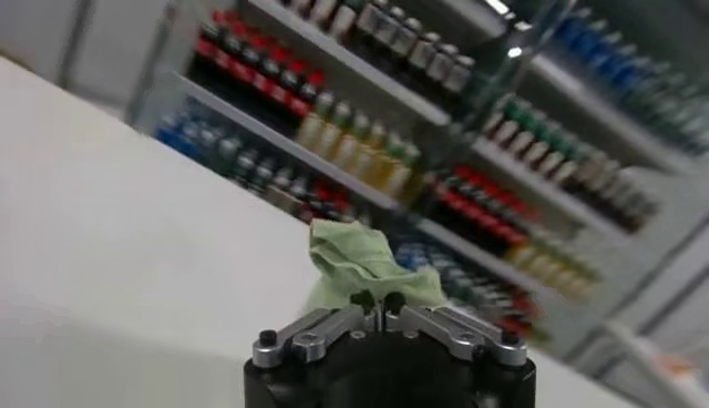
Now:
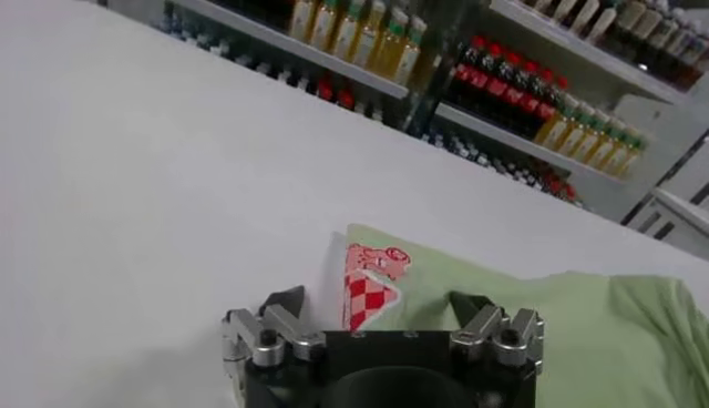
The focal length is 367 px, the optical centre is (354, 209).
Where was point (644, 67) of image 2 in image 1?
[597, 210]
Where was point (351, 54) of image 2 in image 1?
[350, 167]
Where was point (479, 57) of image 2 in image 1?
[459, 183]
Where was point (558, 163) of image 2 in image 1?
[524, 282]
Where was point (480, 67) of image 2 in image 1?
[459, 192]
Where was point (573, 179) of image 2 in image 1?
[536, 297]
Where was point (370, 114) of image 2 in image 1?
[358, 217]
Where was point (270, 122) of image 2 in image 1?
[286, 262]
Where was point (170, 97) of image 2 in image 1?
[211, 239]
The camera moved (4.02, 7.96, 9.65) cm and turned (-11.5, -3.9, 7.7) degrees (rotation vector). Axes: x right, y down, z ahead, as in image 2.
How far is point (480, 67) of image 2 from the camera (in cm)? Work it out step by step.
In image 1: (459, 192)
Lens distortion: small
With the camera's turn undone = (459, 192) rotated by (11.5, 3.9, -7.7) degrees = (482, 99)
Shift in y = 99 - 67 = 32 px
Pixels from centre = 99 - 209 = -110 px
Depth = (focal length * move down - pixels from centre * move ahead) / shift = (367 * 7.96 - (-110) * 9.65) / 32 = (2921.32 - (-1061.5)) / 32 = 3982.82 / 32 = 124.5 cm
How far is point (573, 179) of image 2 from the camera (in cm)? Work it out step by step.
In image 1: (536, 297)
Lens distortion: small
With the camera's turn undone = (536, 297) rotated by (11.5, 3.9, -7.7) degrees = (569, 197)
Shift in y = 197 - 179 = 18 px
Pixels from centre = 197 - 209 = -12 px
Depth = (focal length * move down - pixels from centre * move ahead) / shift = (367 * 7.96 - (-12) * 9.65) / 18 = (2921.32 - (-115.8)) / 18 = 3037.12 / 18 = 168.7 cm
